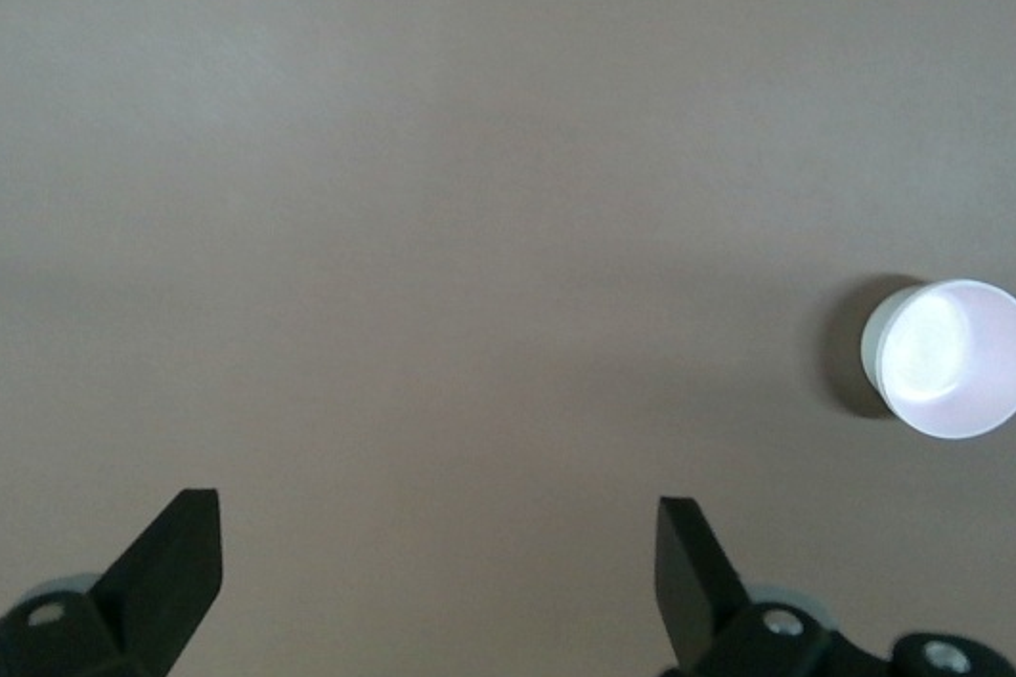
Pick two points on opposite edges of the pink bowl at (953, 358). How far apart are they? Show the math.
True size ≈ 11.8 cm
Edge pixels: (951, 282), (951, 438)
Size in pixels = 438 − 282 = 156 px
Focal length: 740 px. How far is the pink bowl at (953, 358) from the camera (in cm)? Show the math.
Distance = focal length × true size ÷ size in pixels = 740 × 11.8 ÷ 156 = 56.0 cm
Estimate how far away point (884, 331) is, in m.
0.546
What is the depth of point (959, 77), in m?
0.571
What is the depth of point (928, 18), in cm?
56.5
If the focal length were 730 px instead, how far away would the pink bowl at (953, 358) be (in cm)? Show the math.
Distance = focal length × true size ÷ size in pixels = 730 × 11.8 ÷ 156 = 55.2 cm
